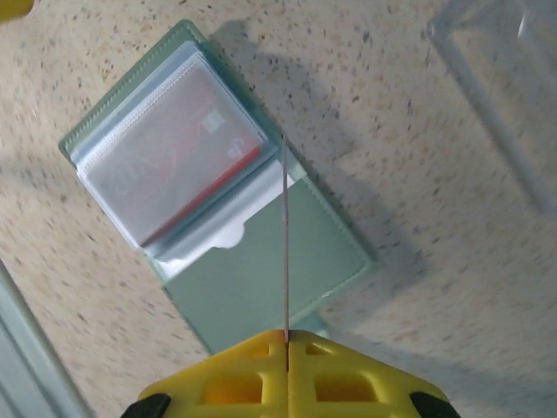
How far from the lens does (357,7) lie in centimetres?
18.5

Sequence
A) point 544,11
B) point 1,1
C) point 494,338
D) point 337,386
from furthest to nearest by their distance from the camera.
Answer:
point 494,338
point 544,11
point 1,1
point 337,386

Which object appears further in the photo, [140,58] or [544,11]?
[140,58]

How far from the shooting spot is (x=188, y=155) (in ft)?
0.65

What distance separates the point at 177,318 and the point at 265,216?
0.08 meters

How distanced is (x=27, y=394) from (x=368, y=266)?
0.758 feet

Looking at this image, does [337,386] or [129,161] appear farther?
[129,161]

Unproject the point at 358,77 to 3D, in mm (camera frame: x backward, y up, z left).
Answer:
(-188, 64, -39)

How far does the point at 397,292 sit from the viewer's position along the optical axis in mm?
197

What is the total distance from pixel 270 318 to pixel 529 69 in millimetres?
172

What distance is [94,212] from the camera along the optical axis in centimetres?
22.8

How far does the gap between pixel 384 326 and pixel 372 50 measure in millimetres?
139

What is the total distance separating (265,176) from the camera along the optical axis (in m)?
0.20

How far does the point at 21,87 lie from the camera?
228 mm

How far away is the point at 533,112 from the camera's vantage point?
174mm

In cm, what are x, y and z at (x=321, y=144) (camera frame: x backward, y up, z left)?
(-19.6, 3.3, -2.2)

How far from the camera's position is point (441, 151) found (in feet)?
0.61

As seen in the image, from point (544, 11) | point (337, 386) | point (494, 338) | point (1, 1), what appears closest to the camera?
point (337, 386)

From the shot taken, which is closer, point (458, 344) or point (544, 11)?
point (544, 11)

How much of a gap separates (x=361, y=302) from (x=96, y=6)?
21.5 cm

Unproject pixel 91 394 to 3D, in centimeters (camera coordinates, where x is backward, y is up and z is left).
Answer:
(-24.4, -11.7, 11.7)

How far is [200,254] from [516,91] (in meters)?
0.17

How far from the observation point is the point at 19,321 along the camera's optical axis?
0.809ft
